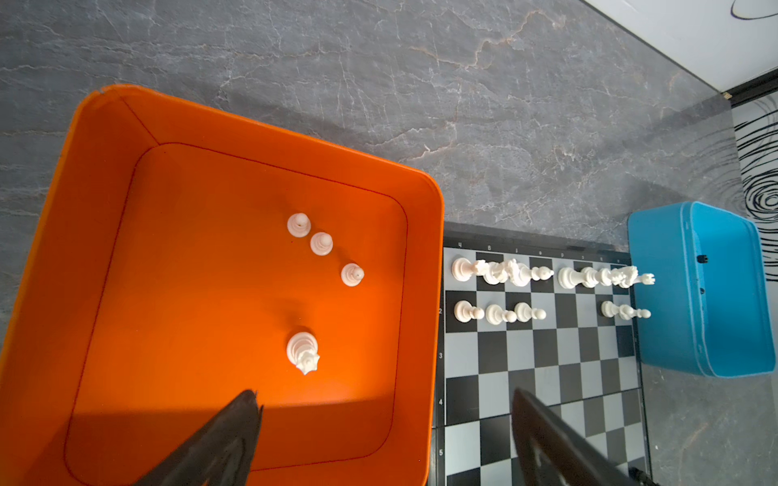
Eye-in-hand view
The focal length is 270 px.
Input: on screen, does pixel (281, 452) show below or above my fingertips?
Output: below
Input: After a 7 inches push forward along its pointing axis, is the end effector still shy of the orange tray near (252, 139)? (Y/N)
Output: N
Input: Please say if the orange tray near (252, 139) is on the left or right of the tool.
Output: left
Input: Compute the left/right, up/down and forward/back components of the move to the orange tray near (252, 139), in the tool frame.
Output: 3.0 inches left, 2.7 inches up, 4.2 inches forward
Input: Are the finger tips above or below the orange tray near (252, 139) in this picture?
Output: below
